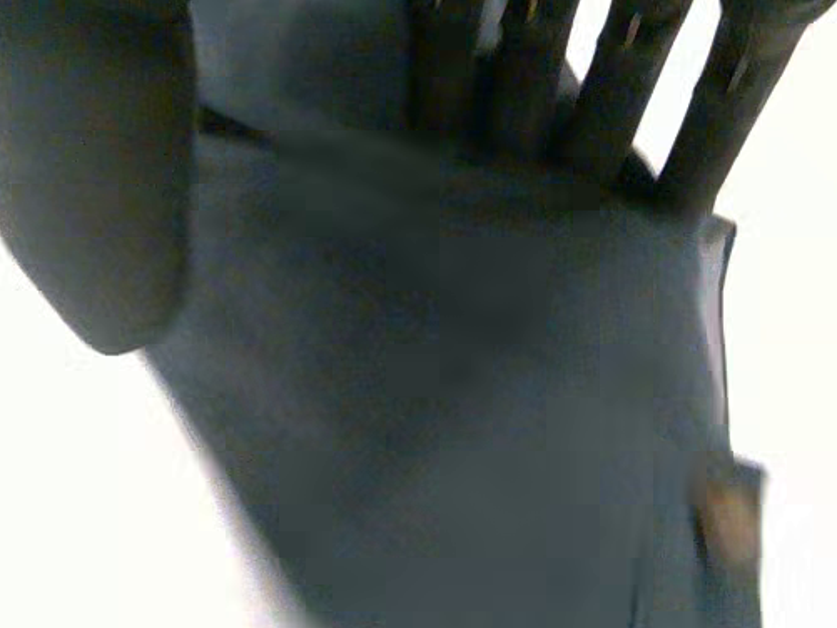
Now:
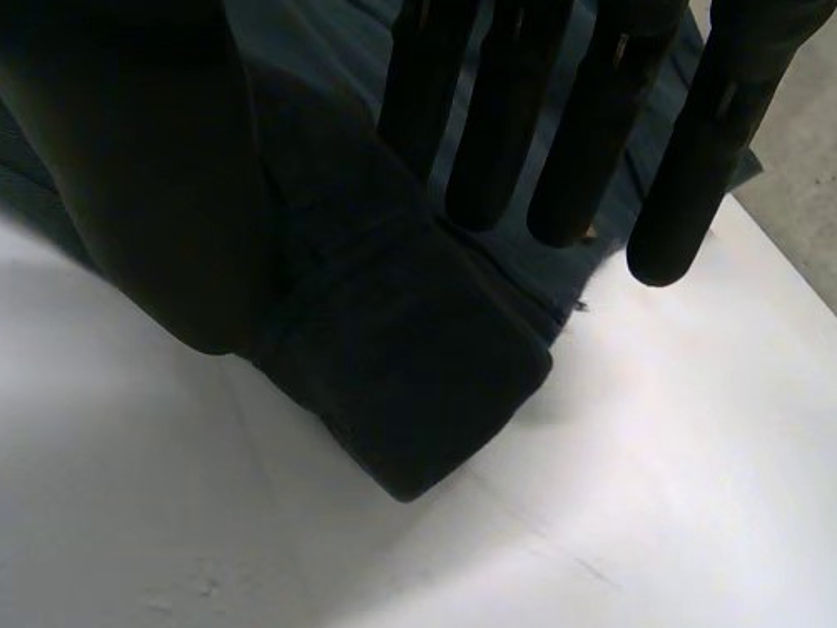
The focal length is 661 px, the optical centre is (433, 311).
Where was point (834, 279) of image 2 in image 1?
out of view
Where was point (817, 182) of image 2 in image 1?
out of view
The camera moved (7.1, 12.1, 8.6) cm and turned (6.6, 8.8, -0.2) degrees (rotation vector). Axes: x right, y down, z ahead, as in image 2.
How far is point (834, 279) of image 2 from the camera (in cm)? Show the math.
In image 1: out of view, so can't triangulate
Depth by eye ~ 52.6 cm
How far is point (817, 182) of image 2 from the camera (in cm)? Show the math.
In image 1: out of view, so can't triangulate
Depth by eye ~ 53.6 cm
